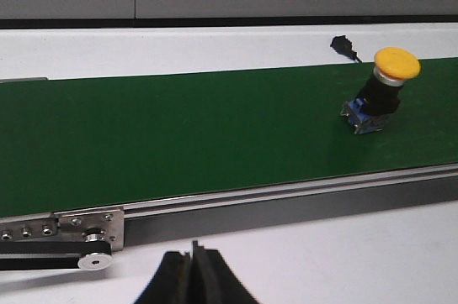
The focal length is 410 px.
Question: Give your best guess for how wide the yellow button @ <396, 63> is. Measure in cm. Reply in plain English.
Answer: 3.7cm wide.

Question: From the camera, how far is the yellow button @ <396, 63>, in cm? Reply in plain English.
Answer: Close to 34.5cm.

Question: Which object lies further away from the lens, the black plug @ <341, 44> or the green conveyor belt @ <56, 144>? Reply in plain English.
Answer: The black plug is further.

